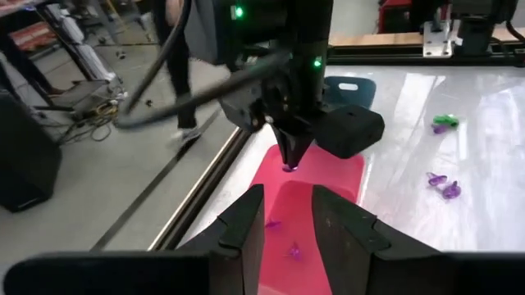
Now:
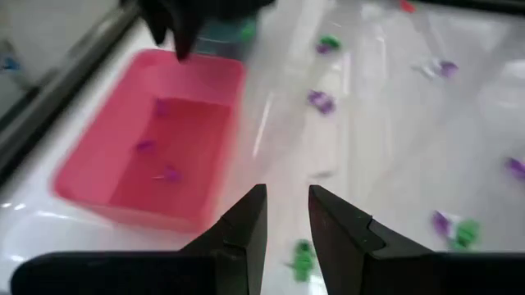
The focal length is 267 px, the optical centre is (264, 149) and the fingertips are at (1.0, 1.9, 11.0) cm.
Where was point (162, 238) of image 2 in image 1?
out of view
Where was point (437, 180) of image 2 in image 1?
out of view
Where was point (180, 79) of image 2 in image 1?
[301, 165]
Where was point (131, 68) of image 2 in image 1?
[265, 160]
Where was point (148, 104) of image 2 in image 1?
[274, 187]
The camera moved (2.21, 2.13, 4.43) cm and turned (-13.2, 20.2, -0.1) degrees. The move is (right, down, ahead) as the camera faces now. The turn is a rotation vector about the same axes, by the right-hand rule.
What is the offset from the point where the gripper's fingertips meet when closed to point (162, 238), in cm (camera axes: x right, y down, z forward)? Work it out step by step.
In image 1: out of view, so can't triangulate
Depth ~ 25.0 cm
Right of the camera ~ -9.7 cm
Down from the camera ~ 8.3 cm
From the fingertips = (right, down, depth) - fingertips = (-9.7, 8.3, 25.0) - (1.0, 1.9, 11.0) = (-10.7, 6.4, 14.0) cm
Between the fingers? no
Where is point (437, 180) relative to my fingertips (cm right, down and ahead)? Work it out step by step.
In image 1: out of view, so can't triangulate
Depth ~ 30.0 cm
Right of the camera ~ 19.7 cm
Down from the camera ~ 3.5 cm
From the fingertips = (right, down, depth) - fingertips = (19.7, 3.5, 30.0) - (1.0, 1.9, 11.0) = (18.7, 1.6, 19.0) cm
Between the fingers? no
